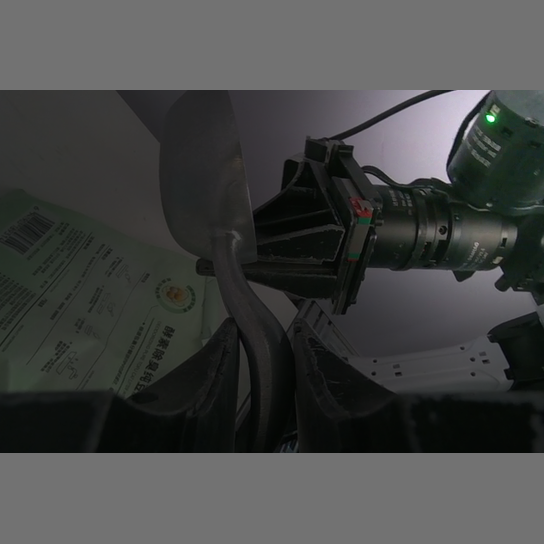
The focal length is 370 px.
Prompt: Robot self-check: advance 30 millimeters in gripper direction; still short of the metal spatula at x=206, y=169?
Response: yes

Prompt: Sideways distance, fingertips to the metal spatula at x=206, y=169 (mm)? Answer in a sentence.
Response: To line the gripper up with the metal spatula at x=206, y=169, it needs to move 26 millimeters left.

